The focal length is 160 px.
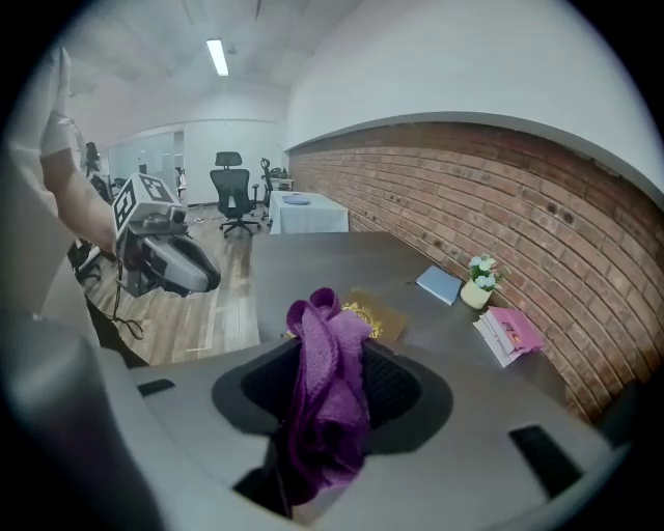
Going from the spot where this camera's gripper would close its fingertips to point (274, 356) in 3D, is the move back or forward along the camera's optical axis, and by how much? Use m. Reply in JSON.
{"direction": "back", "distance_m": 0.037}

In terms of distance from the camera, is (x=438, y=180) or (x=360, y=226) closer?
(x=438, y=180)

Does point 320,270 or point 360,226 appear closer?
point 320,270

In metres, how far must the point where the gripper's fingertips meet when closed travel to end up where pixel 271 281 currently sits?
0.35

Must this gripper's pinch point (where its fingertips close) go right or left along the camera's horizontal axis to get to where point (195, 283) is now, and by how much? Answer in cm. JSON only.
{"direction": "left", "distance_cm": 14.9}

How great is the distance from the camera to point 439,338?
1.081 ft

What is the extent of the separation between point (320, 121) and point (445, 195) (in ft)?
5.30

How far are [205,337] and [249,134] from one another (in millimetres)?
3938

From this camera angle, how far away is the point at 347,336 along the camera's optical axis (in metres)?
0.09

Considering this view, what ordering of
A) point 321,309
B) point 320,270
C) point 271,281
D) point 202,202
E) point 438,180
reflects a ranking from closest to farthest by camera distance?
point 321,309, point 271,281, point 320,270, point 438,180, point 202,202

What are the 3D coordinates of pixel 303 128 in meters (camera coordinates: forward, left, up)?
(1.892, 0.405, 1.969)

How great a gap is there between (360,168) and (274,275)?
3.722 feet

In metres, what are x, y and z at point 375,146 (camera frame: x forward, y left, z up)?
(0.962, -0.318, 0.825)

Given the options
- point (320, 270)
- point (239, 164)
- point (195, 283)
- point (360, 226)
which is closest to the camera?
point (195, 283)

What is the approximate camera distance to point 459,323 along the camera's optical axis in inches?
14.89

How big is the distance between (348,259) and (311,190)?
1.87 metres

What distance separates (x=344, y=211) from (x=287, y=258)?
3.059 ft

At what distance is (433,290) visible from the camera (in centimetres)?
48.6

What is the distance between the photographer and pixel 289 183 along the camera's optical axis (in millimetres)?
3087

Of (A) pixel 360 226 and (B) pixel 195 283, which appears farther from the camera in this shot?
(A) pixel 360 226

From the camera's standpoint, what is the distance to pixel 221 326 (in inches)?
37.68

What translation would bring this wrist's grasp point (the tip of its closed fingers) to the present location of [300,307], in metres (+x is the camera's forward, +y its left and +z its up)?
(0.005, 0.015, 0.019)

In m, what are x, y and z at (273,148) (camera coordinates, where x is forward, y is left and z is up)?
(3.041, 1.323, 2.588)

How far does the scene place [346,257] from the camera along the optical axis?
1.962ft

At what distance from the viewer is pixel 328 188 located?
167.6 cm

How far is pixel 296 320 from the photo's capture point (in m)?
0.11

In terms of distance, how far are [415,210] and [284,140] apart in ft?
12.01
